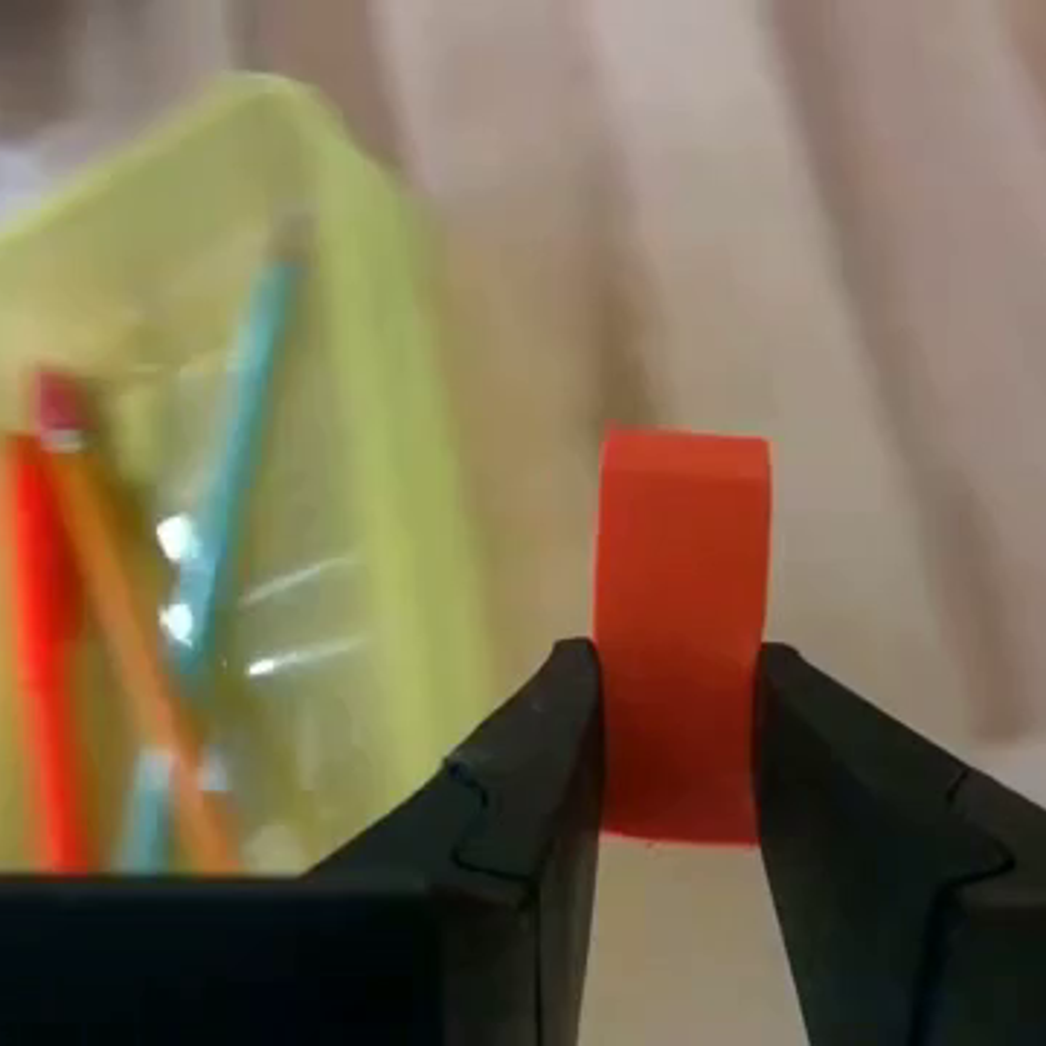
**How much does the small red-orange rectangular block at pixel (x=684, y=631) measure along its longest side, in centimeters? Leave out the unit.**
4.4

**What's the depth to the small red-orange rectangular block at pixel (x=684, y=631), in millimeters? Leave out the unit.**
100

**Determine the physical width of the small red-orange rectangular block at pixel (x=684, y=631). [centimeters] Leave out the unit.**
1.7

